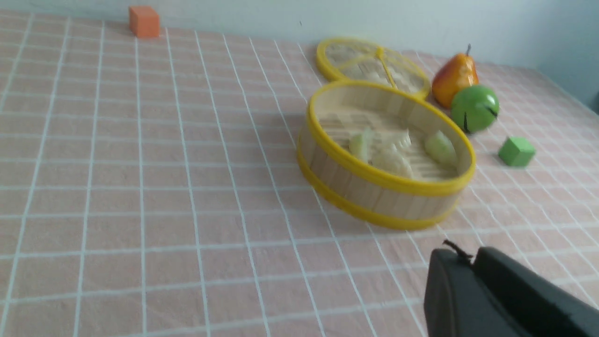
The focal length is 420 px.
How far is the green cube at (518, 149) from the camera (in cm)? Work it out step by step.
Physical span ~ 5.4 cm
Opposite edges: (507, 165), (526, 139)
Span in the image = sqrt((526 - 507)**2 + (165 - 139)**2) = 32 px
Distance = focal length * physical span / span in the image = 420 * 5.4 / 32 = 70.9 cm
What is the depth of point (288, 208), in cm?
49.1
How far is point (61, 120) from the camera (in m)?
0.495
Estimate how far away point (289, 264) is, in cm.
42.5
